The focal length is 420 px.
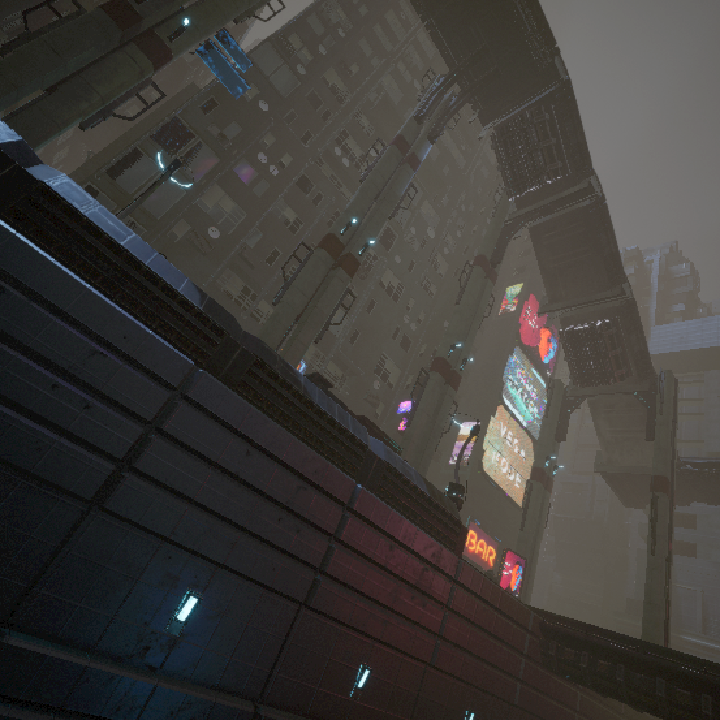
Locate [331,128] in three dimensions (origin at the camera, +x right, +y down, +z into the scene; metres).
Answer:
(-1.98, -16.44, 30.08)

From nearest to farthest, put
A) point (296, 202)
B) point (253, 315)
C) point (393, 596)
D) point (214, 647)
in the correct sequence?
point (214, 647) < point (393, 596) < point (253, 315) < point (296, 202)

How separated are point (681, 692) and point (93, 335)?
858 inches

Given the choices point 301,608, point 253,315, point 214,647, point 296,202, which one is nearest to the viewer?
point 214,647

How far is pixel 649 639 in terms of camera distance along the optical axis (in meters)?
19.7

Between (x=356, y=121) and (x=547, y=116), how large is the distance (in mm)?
13837

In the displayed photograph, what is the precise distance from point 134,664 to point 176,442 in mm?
4703

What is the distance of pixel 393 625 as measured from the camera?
13034 mm

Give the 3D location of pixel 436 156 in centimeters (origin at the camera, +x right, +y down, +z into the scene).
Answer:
(713, -1861, 3849)

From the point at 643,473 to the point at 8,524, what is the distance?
121 ft

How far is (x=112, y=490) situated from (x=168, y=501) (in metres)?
1.16

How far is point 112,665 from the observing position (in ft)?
27.5

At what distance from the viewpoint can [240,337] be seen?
1238 cm

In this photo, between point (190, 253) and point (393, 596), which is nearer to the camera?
point (393, 596)

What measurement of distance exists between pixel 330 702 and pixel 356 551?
396cm

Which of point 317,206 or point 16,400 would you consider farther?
point 317,206

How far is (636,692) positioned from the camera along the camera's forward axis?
1543 centimetres

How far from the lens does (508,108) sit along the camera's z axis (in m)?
27.8

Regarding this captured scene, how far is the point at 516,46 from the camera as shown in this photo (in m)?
24.3

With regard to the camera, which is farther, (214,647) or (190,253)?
(190,253)

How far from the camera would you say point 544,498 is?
2897 cm

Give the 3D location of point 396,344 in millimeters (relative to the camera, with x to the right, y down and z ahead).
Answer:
(2795, -1134, 31303)

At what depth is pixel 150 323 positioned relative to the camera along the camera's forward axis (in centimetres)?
1024
